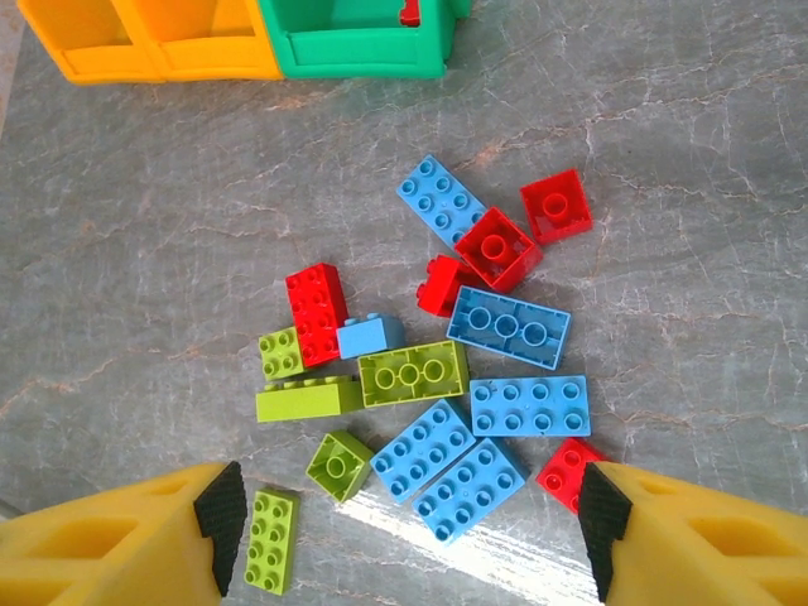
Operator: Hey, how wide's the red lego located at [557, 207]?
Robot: 3.2 cm
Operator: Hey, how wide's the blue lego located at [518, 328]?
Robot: 3.1 cm
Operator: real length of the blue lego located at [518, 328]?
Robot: 6.4 cm
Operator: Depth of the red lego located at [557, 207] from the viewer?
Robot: 27.8 cm
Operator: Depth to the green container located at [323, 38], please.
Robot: 31.4 cm
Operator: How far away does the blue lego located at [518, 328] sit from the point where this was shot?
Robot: 27.3 cm
